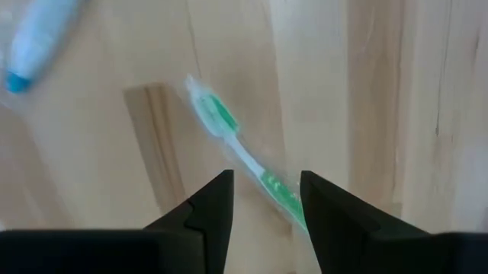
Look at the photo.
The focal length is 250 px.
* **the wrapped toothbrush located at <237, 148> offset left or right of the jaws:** Left 1.5cm.
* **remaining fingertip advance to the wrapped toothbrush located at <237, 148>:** 4.8cm.
